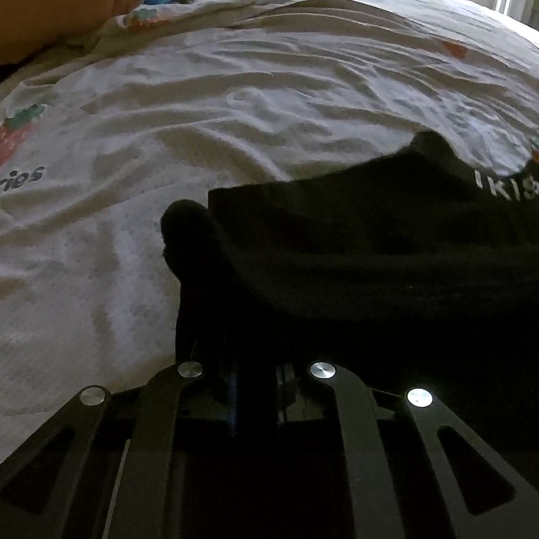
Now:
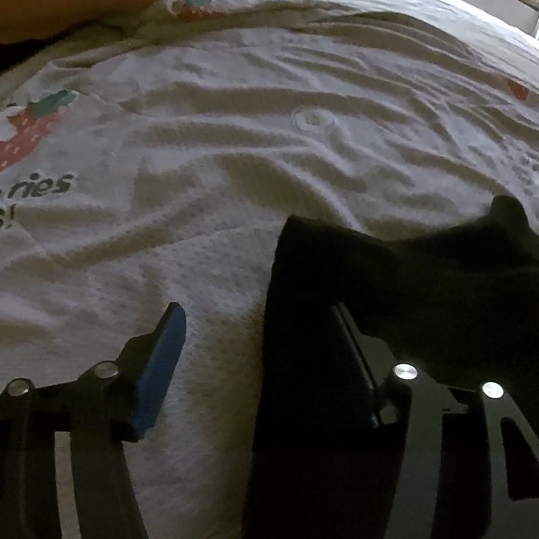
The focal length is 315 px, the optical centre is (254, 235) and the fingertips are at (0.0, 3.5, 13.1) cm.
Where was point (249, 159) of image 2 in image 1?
[180, 131]
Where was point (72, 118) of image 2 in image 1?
[42, 126]
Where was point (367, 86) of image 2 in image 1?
[293, 63]
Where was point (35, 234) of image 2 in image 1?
[15, 214]
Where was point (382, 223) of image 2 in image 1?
[300, 167]
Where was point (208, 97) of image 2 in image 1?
[151, 92]
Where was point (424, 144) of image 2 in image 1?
[346, 102]
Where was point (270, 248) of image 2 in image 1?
[200, 195]
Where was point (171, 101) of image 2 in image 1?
[122, 100]
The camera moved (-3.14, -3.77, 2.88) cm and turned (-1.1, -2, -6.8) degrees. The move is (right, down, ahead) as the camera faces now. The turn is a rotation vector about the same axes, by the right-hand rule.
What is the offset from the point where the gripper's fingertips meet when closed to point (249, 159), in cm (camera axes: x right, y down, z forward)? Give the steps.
Match in image 1: (180, 131)
Lens distortion: too large to triangulate
Depth by eye ≈ 18.6 cm
Right of the camera = (x − centre x) × depth / focal length = (249 − 254) × 18.6 / 315 = -0.3 cm
Down from the camera = (y − centre y) × depth / focal length = (159 − 235) × 18.6 / 315 = -4.5 cm
Offset = (right, down, depth) − fingertips = (-0.3, -4.5, 18.6) − (0.0, 3.5, 13.1) = (-0.3, -8.0, 5.5) cm
If I closed now, would that point be between the fingertips? no
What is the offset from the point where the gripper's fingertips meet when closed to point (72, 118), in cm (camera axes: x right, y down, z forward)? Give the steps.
Match in image 1: (42, 126)
Lens distortion: too large to triangulate
Depth by eye ≈ 22.3 cm
Right of the camera ≈ -15.6 cm
Down from the camera ≈ -9.9 cm
Offset = (right, down, depth) − fingertips = (-15.6, -9.9, 22.3) − (0.0, 3.5, 13.1) = (-15.6, -13.4, 9.2) cm
If I closed now, would that point be between the fingertips? no
